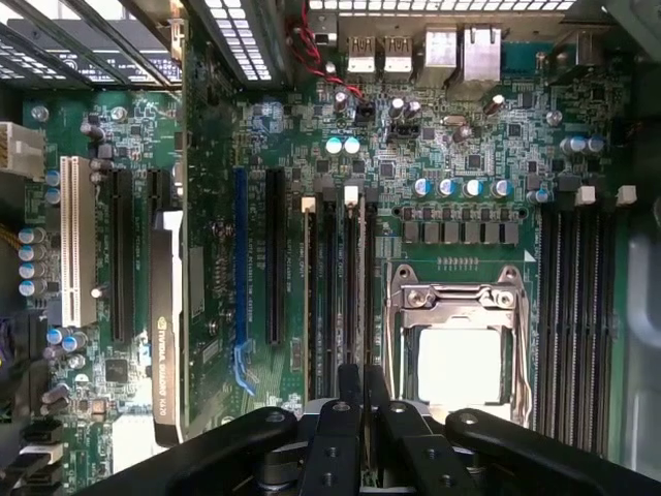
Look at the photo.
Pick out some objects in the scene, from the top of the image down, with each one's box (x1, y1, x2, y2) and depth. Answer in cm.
1. red wire: [287, 0, 363, 99]; 18.4 cm
2. green motherboard: [24, 29, 629, 493]; 20.4 cm

